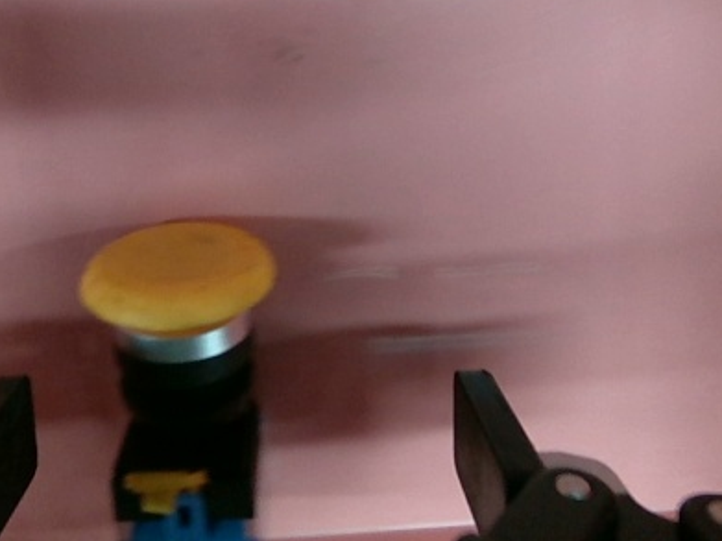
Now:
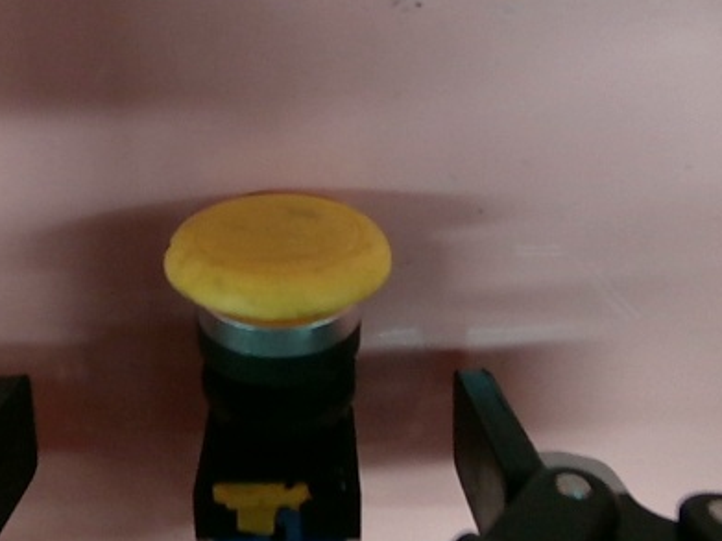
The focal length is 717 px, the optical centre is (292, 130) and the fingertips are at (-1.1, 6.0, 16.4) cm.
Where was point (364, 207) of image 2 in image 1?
[259, 231]
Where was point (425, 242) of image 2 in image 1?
[312, 260]
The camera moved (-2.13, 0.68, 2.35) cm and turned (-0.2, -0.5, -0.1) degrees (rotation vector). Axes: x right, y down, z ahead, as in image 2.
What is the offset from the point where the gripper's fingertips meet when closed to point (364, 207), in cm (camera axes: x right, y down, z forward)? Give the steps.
In image 1: (259, 231)
Lens distortion: small
With the camera's turn undone = (259, 231) rotated by (0.2, 0.5, 0.1) degrees = (265, 228)
Disparity in x = 265 − 364 = -99 px
Pixels from centre = 265 − 292 = -27 px
Depth = (focal length × move right − pixels from centre × move ahead) / disparity = (717 × (-2.13) − (-27) × 2.35) / (-99) = (-1527.21 − (-63.45)) / (-99) = -1463.76 / (-99) = 14.8 cm
Right of the camera = (x − centre x) × depth / focal length = (364 − 292) × 14.8 / 717 = 1.5 cm
Down from the camera = (y − centre y) × depth / focal length = (207 − 130) × 14.8 / 717 = 1.6 cm
Offset = (right, down, depth) − fingertips = (1.5, 1.6, 14.8) − (-1.1, 6.0, 16.4) = (2.6, -4.4, -1.6) cm
Between the fingers? no
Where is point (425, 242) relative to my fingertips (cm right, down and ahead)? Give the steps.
In image 1: (312, 260)
Lens distortion: small
With the camera's turn undone = (312, 260) rotated by (0.2, 0.5, 0.1) degrees = (318, 257)
Disparity in x = 318 − 425 = -107 px
Pixels from centre = 318 − 292 = 26 px
Depth = (focal length × move right − pixels from centre × move ahead) / disparity = (717 × (-2.13) − 26 × 2.35) / (-107) = (-1527.21 − 61.1) / (-107) = -1588.31 / (-107) = 14.8 cm
Right of the camera = (x − centre x) × depth / focal length = (425 − 292) × 14.8 / 717 = 2.7 cm
Down from the camera = (y − centre y) × depth / focal length = (242 − 130) × 14.8 / 717 = 2.3 cm
Offset = (right, down, depth) − fingertips = (2.7, 2.3, 14.8) − (-1.1, 6.0, 16.4) = (3.8, -3.7, -1.6) cm
Between the fingers? no
